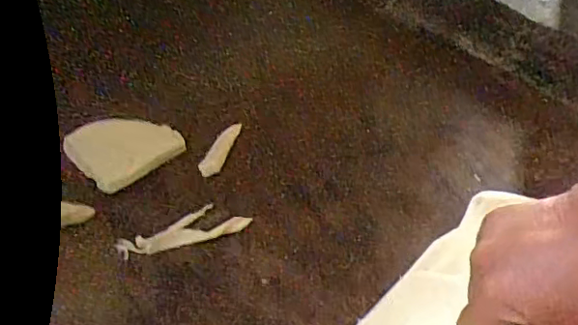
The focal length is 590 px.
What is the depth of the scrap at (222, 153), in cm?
49.7
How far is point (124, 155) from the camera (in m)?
0.475
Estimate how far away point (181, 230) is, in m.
0.434
